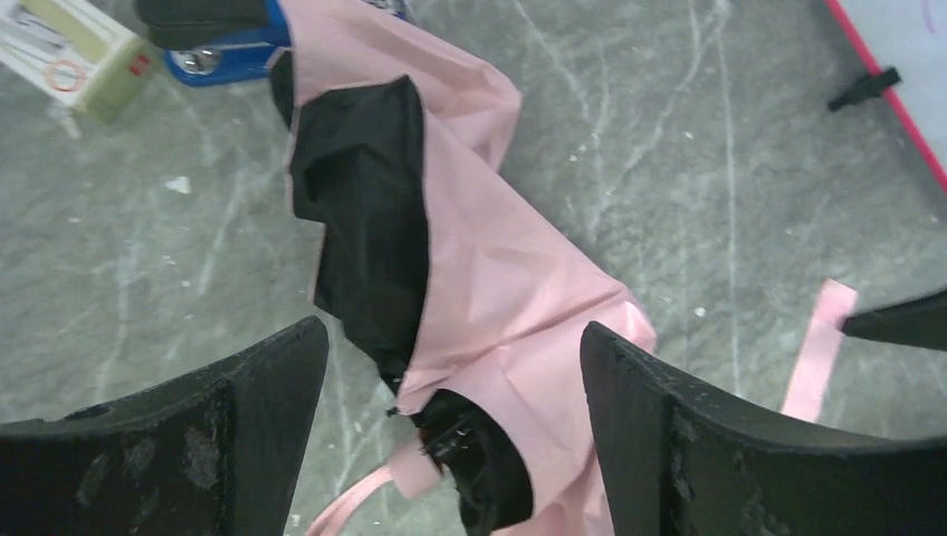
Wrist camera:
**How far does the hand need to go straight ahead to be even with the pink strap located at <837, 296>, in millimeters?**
140 millimeters

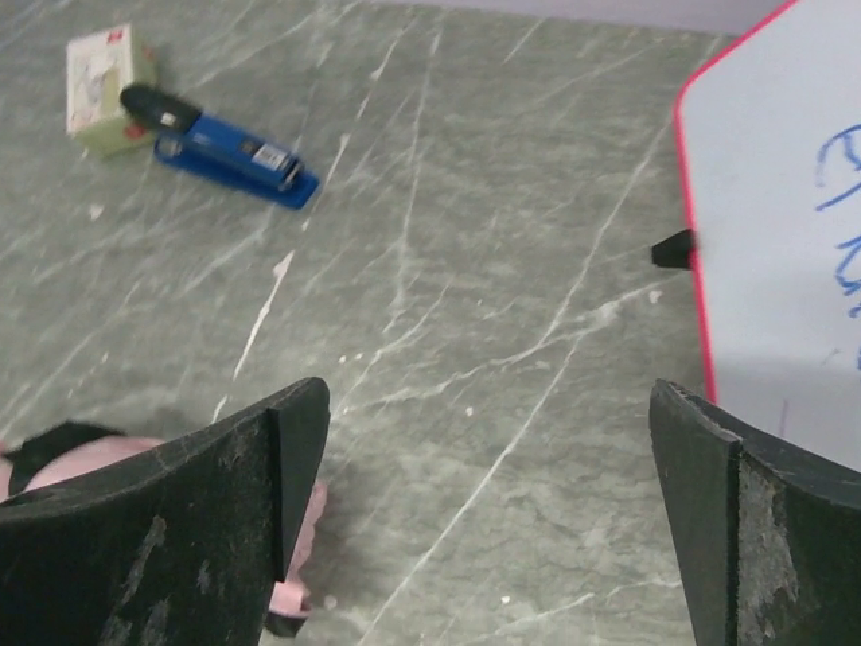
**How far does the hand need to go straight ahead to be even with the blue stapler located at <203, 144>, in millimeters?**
287 millimeters

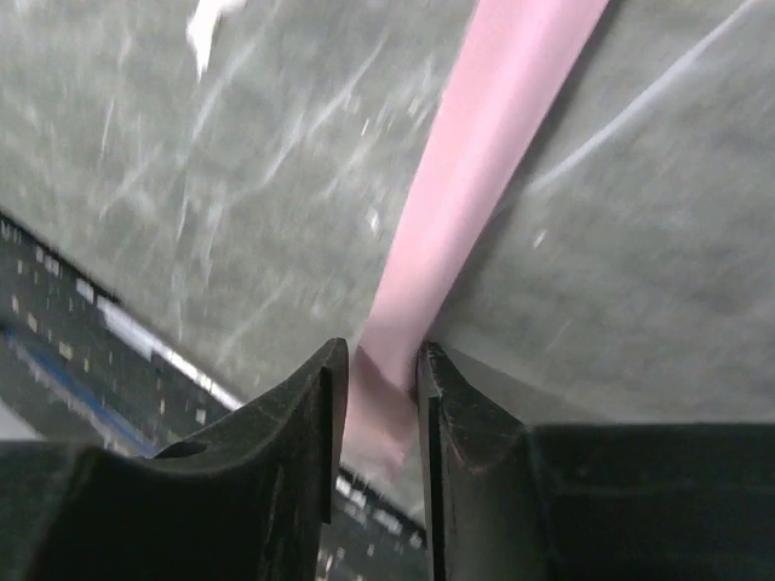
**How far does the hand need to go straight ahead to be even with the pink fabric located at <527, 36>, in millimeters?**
28 millimeters

